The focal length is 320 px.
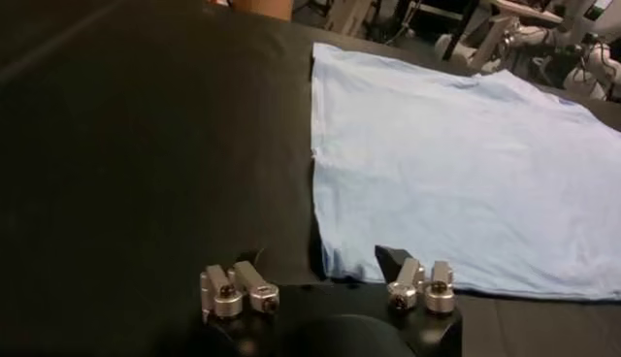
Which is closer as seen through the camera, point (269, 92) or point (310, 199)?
point (310, 199)

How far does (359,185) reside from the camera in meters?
0.318

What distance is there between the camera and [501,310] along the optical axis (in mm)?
259

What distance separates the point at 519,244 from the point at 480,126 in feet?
0.673

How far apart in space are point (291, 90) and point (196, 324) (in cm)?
33.6

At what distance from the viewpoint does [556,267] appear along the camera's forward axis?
30.1cm

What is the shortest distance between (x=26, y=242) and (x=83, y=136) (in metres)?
0.120

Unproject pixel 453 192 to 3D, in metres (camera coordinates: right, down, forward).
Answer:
(0.153, 0.012, 0.345)

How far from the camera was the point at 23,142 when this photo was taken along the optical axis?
272 millimetres

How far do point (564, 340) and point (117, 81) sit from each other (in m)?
0.507

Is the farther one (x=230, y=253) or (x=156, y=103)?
(x=156, y=103)

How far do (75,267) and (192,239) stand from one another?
0.243 feet

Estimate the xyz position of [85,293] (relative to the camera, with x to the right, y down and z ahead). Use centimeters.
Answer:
(-14.1, 6.9, 19.6)

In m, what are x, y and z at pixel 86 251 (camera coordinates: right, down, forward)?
(-0.154, 0.048, 0.215)

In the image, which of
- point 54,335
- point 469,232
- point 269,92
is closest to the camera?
point 54,335

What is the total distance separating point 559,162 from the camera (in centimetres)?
43.5

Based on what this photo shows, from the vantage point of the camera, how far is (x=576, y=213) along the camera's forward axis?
14.42 inches

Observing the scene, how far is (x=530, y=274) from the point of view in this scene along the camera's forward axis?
0.290m

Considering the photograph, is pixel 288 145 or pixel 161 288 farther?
pixel 288 145

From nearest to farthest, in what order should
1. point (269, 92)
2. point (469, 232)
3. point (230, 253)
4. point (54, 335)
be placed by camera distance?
1. point (54, 335)
2. point (230, 253)
3. point (469, 232)
4. point (269, 92)

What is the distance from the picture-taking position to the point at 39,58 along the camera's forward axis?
0.366 m

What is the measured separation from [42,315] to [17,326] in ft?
0.034

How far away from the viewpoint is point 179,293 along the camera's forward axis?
0.209 meters
